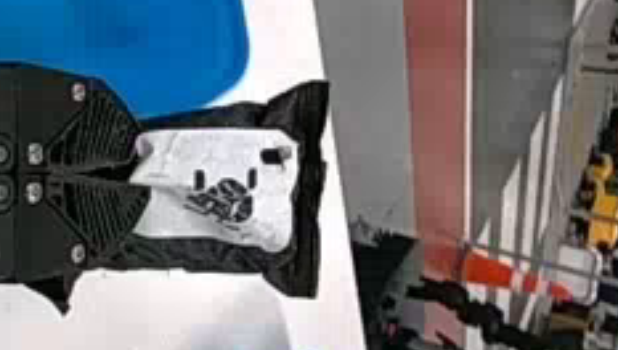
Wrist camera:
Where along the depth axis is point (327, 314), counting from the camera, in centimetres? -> 71.1
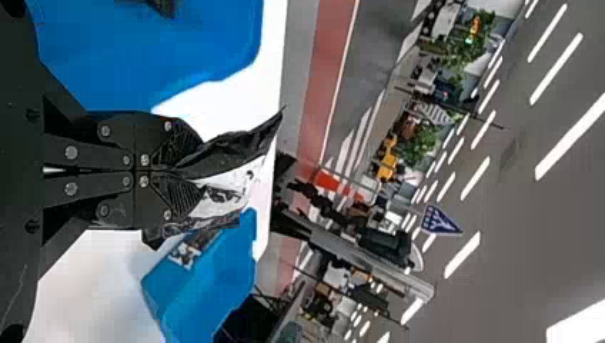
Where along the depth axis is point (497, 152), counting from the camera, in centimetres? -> 623.6
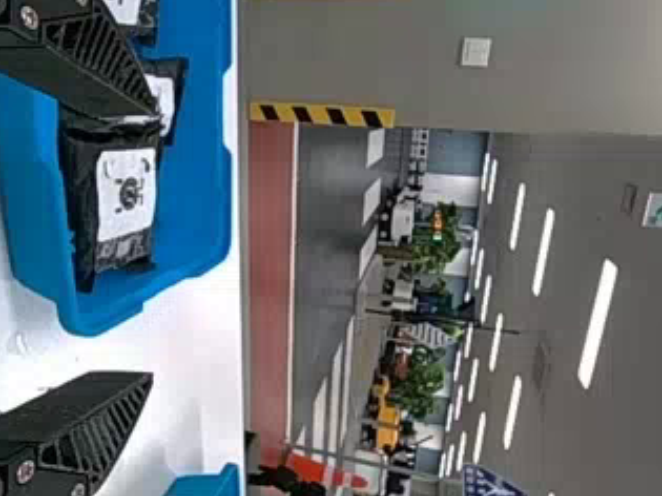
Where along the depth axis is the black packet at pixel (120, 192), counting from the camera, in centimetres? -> 33.1
